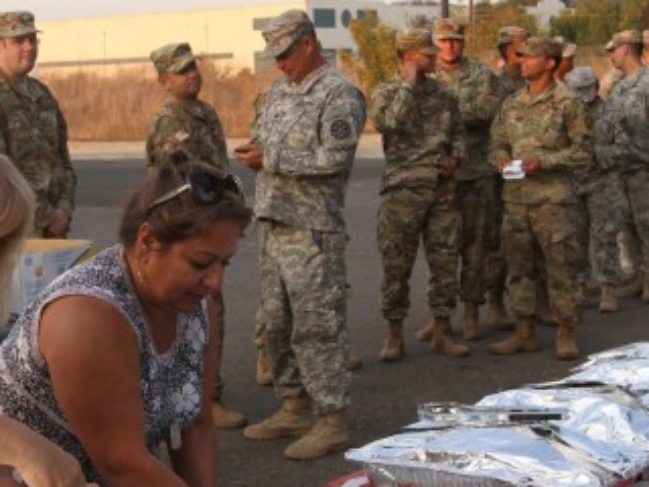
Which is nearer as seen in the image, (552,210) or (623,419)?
(623,419)

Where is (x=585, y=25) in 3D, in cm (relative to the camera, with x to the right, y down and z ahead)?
(843, -704, 4845)

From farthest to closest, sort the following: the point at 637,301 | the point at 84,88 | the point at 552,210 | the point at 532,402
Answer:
the point at 84,88 > the point at 637,301 > the point at 552,210 > the point at 532,402

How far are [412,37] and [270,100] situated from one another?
2041 millimetres

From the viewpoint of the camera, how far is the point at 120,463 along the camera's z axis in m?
2.62

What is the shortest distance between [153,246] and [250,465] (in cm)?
369

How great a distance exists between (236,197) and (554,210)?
5.96 meters

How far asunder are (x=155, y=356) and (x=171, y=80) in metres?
5.18

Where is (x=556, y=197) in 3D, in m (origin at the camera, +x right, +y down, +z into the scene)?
(1.33, -0.26, 8.52)

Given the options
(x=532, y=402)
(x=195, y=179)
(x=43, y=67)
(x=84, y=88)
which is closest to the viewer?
(x=195, y=179)

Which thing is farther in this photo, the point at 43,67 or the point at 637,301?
the point at 43,67

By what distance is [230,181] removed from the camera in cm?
279

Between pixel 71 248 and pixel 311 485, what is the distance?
55.4 inches

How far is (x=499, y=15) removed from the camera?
3155cm

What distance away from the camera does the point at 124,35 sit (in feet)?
209

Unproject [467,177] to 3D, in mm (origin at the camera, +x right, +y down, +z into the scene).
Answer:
(884, -407, 9210)

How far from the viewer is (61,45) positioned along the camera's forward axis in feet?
220

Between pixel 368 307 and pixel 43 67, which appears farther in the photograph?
pixel 43 67

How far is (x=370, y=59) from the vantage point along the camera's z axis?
30.5 metres

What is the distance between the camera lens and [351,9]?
61.3 meters

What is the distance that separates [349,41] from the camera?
59800 millimetres

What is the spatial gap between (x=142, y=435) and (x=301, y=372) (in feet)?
12.5

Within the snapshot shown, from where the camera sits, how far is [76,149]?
113 ft
